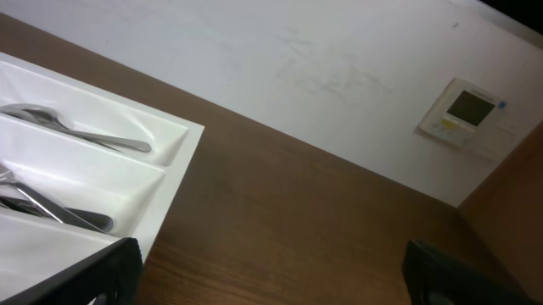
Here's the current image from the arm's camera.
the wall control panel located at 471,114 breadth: 12.8 cm
